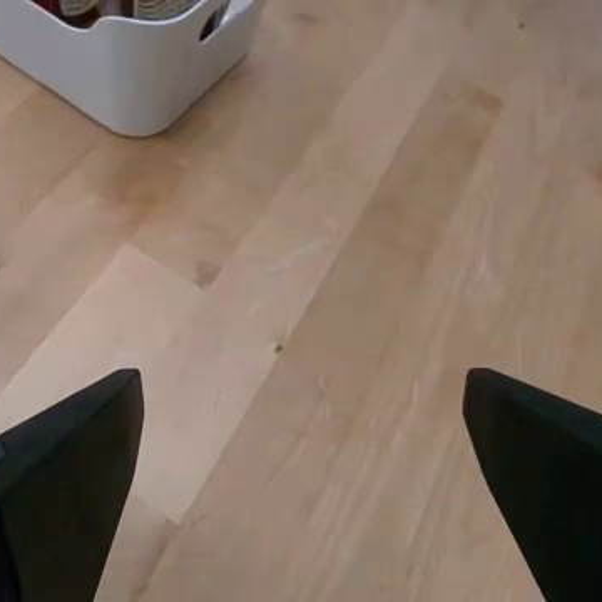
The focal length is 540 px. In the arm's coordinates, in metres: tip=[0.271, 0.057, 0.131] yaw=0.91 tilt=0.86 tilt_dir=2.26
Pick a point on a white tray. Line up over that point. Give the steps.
White tray: pixel (132, 69)
Going straight down, the gripper lands at: (196, 499)
Gap right in the image: about -0.047 m
Gap up in the image: about 0.179 m
Image right, in the arm's axes = (cos(yaw), sin(yaw)) = (cos(0.91), sin(0.91)) = (0.614, 0.790)
Image up, in the arm's axes = (-sin(yaw), cos(yaw)) = (-0.790, 0.614)
Move = gap right * image right + gap up * image up = -0.047 * (0.614, 0.790) + 0.179 * (-0.790, 0.614) = (-0.170, 0.073) m
Target = tip + move = (0.271, 0.057) + (-0.170, 0.073) = (0.101, 0.130) m
Length of the move = sqrt((-0.170)^2 + 0.073^2) = 0.185 m
Already lined up (within 0.02 m)? 0.185 >= 0.02, so no
